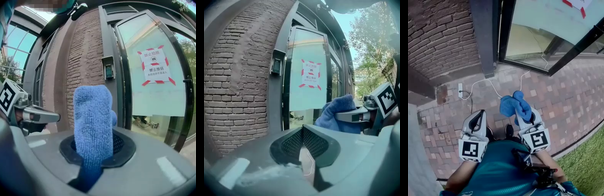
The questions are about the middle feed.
is pixel <326, 70> further away than 1800mm from cam
(Y/N) N.
Estimate, in the real 3D scene, the distance from pixel <354, 83> to pixel <316, 62>. I need it in mm. 4749
For the log: distance between pixel <309, 65> and pixel <301, 88> (mm)? 412
What's the distance from my viewpoint to pixel <262, 73> (mm)? 551
what depth is pixel <301, 88> at
I need it in mm. 862
At what distance from the camera does pixel <316, 62> appear (mm)? 892
Could you check if pixel <354, 83> is closer to the camera than 6900mm? (Y/N) Y.
In this picture, how far from the camera is pixel <309, 65> (mm)? 865
